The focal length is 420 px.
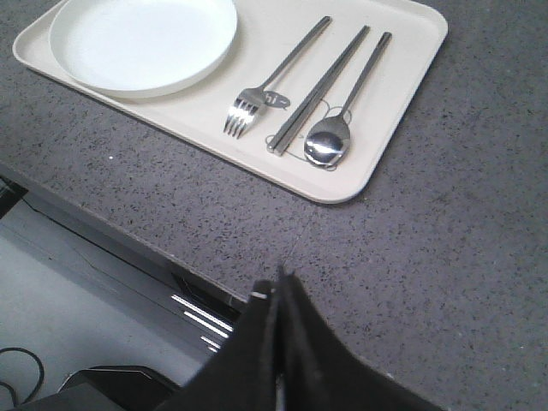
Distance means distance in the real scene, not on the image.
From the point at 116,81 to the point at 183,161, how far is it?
0.382 feet

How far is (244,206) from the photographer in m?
0.340

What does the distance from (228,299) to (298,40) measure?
10.81 inches

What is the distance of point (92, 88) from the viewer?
392mm

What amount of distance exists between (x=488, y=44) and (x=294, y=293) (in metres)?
0.433

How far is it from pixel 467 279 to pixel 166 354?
97.5cm

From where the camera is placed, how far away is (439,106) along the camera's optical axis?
390mm

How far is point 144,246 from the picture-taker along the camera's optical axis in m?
0.328

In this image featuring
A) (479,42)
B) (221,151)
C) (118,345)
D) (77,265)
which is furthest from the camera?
(77,265)

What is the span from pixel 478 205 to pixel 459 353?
118 millimetres

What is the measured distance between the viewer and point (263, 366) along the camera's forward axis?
0.239 feet

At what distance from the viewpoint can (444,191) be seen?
1.127ft

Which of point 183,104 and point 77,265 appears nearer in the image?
point 183,104

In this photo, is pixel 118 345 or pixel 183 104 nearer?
pixel 183 104

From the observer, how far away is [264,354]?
3.04 inches

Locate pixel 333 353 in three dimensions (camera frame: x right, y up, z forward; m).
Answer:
(0.011, -0.028, 0.077)

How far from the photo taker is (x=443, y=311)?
0.294 meters

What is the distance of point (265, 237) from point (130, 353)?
0.952m

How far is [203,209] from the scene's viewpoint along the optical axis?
1.113 ft

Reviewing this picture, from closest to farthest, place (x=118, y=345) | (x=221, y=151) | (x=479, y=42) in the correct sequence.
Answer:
(x=221, y=151) < (x=479, y=42) < (x=118, y=345)

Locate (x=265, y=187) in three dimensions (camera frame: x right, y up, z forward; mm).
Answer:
(-5, 7, 350)

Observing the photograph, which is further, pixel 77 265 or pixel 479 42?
pixel 77 265

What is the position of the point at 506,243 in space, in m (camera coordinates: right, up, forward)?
(0.176, -0.036, 0.319)
